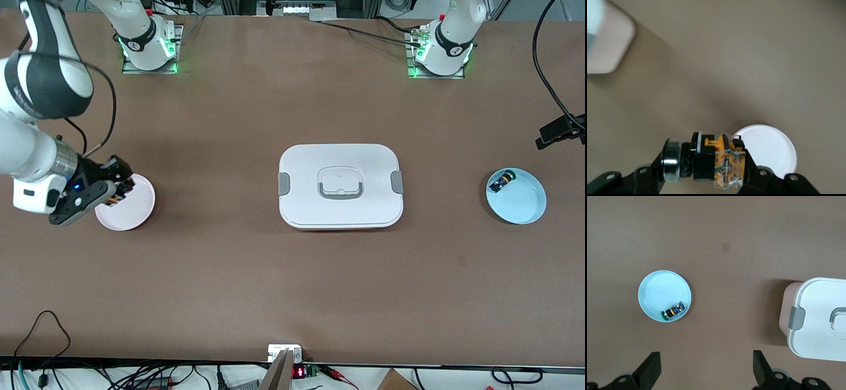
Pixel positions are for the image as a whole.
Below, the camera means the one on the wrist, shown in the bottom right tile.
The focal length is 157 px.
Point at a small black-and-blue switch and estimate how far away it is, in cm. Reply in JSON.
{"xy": [673, 311], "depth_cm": 53.6}
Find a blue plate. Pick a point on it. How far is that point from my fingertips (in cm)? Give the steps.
Where the fingertips would meet: pixel (708, 354), depth ≈ 16.4 cm
Blue plate: pixel (660, 291), depth ≈ 56.1 cm
Ahead = object depth − fingertip depth = 56.1 − 16.4 = 39.7 cm
Right of the fingertips ≈ -19.7 cm
Down from the fingertips ≈ -7.5 cm
Straight-line distance = √(ahead² + right² + down²) = √(39.7² + (-19.7)² + (-7.5)²) = 44.9 cm
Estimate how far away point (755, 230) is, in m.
0.54
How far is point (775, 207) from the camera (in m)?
0.53
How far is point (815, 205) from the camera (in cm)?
52.8
